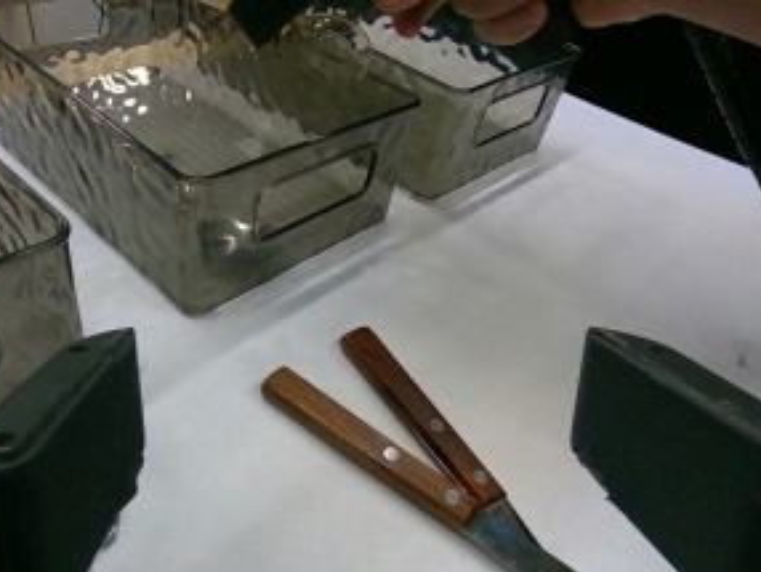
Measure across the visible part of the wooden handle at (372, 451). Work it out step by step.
Actual span ≈ 9.5 cm
Endpoints: (269, 379), (470, 519)
Span in the image = sqrt((470 - 269)^2 + (519 - 379)^2) = 245 px
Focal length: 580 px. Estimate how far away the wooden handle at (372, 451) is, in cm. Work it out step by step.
Depth = focal length * actual span / span in the image = 580 * 9.5 / 245 = 22.5 cm
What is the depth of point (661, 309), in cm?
33.1
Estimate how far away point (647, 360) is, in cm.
8.2
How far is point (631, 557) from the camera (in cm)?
21.7
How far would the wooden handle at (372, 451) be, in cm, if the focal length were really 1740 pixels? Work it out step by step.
Depth = focal length * actual span / span in the image = 1740 * 9.5 / 245 = 67.5 cm
